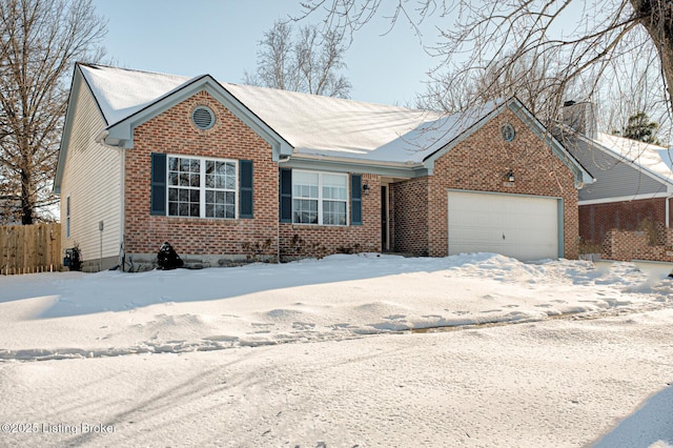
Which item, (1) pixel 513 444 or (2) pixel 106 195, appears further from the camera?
(2) pixel 106 195

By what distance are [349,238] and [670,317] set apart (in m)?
9.18

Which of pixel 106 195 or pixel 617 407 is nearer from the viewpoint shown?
pixel 617 407

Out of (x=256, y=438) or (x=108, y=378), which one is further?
(x=108, y=378)

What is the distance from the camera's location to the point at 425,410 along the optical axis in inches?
168

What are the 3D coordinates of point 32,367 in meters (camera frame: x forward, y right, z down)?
(5.02, -2.59, 1.22)

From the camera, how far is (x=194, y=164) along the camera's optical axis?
45.9 ft

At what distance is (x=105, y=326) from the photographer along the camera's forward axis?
6961 millimetres

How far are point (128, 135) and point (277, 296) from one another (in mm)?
6248

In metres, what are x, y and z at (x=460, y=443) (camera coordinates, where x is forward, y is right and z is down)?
(3.74, 0.78, 1.39)

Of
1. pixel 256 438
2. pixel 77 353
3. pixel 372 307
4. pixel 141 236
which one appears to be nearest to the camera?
pixel 256 438

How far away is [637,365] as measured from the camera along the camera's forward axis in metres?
5.59

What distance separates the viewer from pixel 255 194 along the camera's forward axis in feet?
48.2

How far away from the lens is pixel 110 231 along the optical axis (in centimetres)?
1434

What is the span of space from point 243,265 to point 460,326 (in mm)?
7568

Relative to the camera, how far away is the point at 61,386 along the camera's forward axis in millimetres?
4582

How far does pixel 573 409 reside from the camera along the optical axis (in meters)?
4.38

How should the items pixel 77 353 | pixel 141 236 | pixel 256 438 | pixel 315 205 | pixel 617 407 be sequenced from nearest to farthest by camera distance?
pixel 256 438
pixel 617 407
pixel 77 353
pixel 141 236
pixel 315 205

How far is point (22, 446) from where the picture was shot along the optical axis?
3543mm

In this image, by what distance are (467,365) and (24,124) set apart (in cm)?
2173

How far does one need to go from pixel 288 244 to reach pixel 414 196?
4.54 m

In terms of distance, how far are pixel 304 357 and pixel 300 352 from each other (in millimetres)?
206

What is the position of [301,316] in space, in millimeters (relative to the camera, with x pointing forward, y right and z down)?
(7688, -460, 1201)
